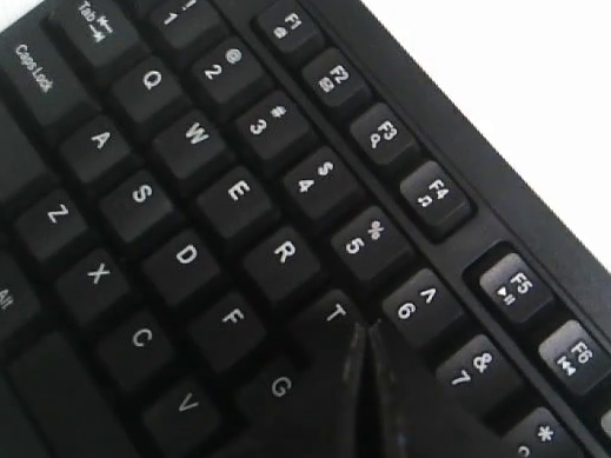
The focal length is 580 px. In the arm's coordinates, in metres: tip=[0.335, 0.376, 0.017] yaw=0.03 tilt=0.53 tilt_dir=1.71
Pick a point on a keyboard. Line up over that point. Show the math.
Keyboard: at (196, 185)
Going straight down, the gripper lands at: (367, 389)
Gap right in the picture: about -0.043 m
Gap up in the picture: about 0.047 m
Picture right, in the arm's axes = (cos(yaw), sin(yaw)) = (cos(0.03), sin(0.03)) = (1.000, 0.030)
Picture up, in the arm's axes = (-sin(yaw), cos(yaw)) = (-0.030, 1.000)
Move = gap right * picture right + gap up * picture up = -0.043 * (1.000, 0.030) + 0.047 * (-0.030, 1.000) = (-0.044, 0.046) m
Target = tip + move = (0.335, 0.376) + (-0.044, 0.046) = (0.291, 0.422) m
Length of the move = sqrt((-0.044)^2 + 0.046^2) = 0.064 m
Lined up already (within 0.02 m)? 0.064 >= 0.02, so no
